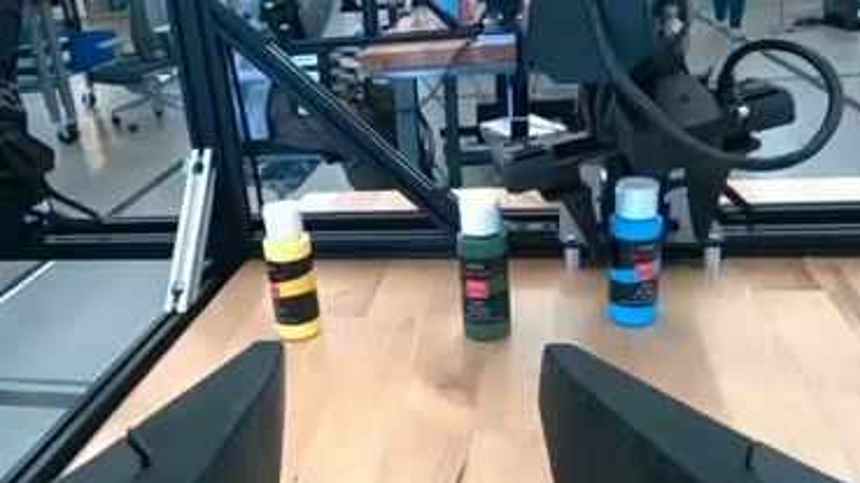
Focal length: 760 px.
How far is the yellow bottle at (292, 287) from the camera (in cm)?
55.9
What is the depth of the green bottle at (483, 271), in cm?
53.0
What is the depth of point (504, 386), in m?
0.48
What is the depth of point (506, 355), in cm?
50.8
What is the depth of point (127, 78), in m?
4.89
